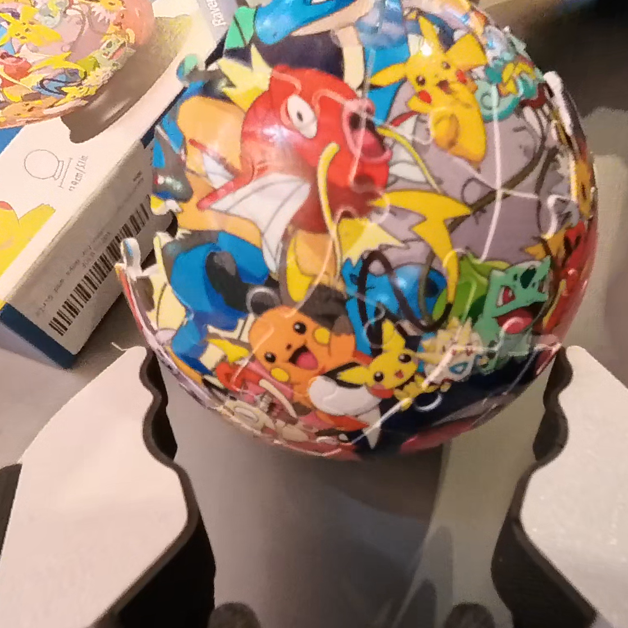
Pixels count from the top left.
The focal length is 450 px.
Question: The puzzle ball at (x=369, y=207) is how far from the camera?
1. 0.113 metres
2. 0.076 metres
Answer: 2. 0.076 metres

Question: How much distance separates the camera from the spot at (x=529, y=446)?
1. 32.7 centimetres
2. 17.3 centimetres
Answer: 2. 17.3 centimetres

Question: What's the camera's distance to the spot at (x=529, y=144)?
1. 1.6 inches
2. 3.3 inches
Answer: 2. 3.3 inches

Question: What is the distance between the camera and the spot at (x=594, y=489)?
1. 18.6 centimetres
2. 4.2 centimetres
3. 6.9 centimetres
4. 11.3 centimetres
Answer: 3. 6.9 centimetres

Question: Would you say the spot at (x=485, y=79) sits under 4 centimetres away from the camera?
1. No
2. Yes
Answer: 1. No

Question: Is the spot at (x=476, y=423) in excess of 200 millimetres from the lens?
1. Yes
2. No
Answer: 2. No

